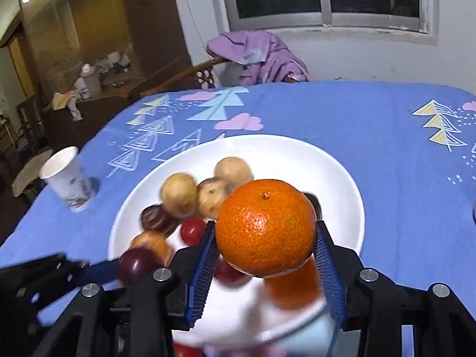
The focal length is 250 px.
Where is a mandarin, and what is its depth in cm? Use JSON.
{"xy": [266, 221], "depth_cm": 9.8}
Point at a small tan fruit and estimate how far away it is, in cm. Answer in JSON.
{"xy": [178, 191], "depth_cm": 23.4}
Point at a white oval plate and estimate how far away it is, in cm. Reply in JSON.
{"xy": [239, 319], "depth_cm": 17.2}
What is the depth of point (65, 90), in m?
1.31
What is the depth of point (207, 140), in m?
0.40
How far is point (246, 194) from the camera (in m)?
0.11
